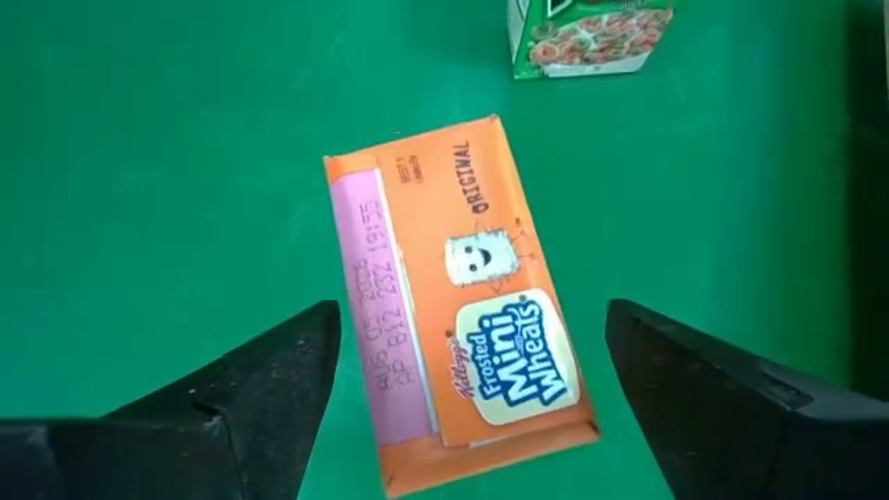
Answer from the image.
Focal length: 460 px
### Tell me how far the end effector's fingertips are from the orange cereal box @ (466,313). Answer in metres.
I estimate 0.023 m.

